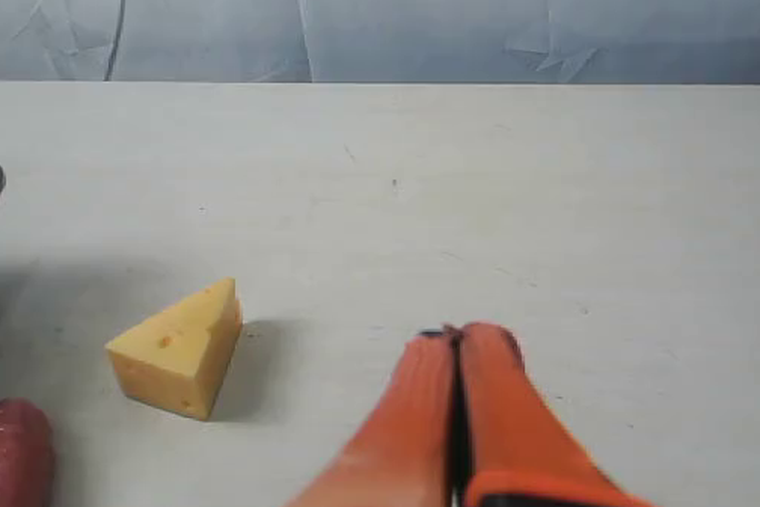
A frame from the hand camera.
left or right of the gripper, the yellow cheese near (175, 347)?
left

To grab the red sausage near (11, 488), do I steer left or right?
left

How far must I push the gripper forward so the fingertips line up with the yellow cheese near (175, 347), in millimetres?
203

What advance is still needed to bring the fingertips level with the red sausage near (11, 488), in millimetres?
135

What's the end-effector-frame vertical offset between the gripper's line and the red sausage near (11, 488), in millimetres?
down: 143

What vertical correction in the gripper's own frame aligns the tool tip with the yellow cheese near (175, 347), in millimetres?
down: 123

